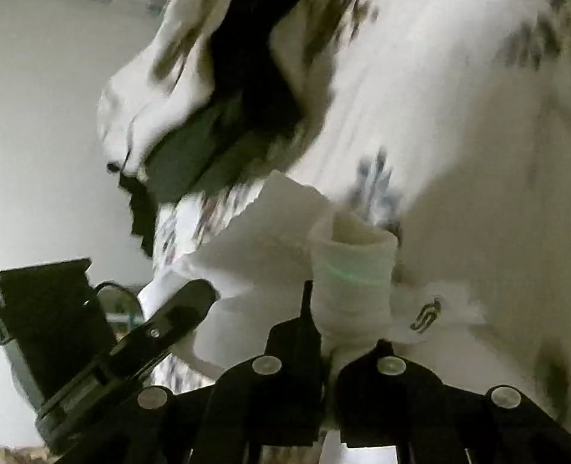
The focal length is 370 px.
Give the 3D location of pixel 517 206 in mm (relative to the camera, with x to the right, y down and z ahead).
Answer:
(110, -10, 150)

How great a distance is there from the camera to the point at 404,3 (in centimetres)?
21.0

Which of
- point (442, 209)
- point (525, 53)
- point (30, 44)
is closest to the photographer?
point (525, 53)

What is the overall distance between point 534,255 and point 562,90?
80 mm

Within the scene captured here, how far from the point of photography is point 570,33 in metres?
0.12

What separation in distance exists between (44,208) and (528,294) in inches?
79.53

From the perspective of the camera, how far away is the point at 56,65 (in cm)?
158.9

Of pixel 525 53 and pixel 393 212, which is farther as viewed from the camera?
pixel 393 212

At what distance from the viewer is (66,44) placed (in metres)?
1.60

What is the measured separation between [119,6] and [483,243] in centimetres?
206.5

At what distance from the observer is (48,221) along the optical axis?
5.356 ft

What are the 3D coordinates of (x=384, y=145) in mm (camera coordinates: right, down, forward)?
(64, -56, 227)

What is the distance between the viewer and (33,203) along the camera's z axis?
158.5cm

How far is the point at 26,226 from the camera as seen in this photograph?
1571 mm

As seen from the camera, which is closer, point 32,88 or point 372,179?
point 372,179

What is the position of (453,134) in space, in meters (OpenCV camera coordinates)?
(0.092, -0.053, 0.182)

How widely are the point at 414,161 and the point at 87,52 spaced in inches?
83.89

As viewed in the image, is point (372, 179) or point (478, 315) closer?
point (478, 315)

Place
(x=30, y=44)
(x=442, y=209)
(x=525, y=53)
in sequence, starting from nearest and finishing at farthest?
(x=525, y=53) → (x=442, y=209) → (x=30, y=44)

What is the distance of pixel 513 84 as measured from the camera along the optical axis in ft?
0.49

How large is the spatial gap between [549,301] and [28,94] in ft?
7.14

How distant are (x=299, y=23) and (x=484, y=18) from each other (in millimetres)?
219

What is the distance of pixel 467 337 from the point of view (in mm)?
159
